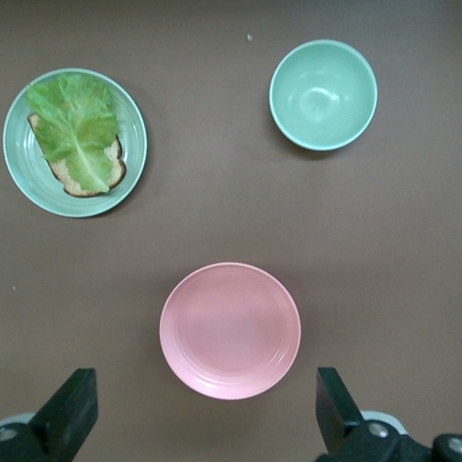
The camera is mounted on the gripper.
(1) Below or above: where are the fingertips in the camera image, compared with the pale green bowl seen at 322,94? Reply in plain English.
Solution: In the camera image, the fingertips are below the pale green bowl seen at 322,94.
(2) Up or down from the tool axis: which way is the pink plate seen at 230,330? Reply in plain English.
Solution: In the gripper's own frame, the vertical direction toward the pink plate seen at 230,330 is down.
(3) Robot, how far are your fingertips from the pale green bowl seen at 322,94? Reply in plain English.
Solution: Roughly 44.4 cm.
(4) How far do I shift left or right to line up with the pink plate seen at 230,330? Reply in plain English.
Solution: About 0.9 cm to the right.
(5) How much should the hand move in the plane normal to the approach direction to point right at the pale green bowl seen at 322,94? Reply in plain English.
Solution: Move 13.4 cm to the right and 22.2 cm up.
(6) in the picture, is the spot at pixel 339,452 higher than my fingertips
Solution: No.
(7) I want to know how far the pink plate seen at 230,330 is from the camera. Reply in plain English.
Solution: 54.8 cm or so.
